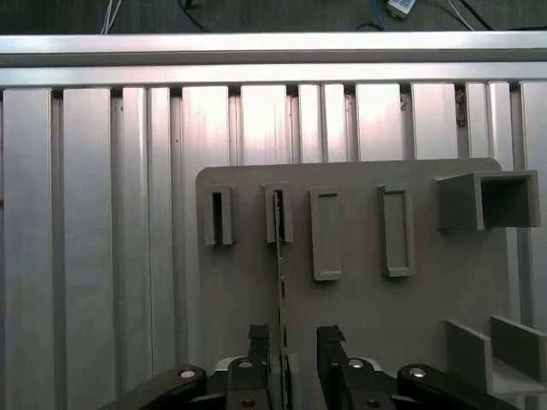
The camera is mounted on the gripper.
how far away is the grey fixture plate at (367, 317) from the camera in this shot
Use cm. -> Estimated at 22.2 cm.
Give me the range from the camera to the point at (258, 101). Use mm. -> Estimated at 233 mm.
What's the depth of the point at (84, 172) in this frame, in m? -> 0.226 m from the camera.
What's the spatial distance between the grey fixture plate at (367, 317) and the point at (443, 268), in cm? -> The distance is about 6.0 cm.
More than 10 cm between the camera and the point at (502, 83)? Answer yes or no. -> Yes.
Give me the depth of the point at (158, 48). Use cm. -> Depth: 23.0 cm.
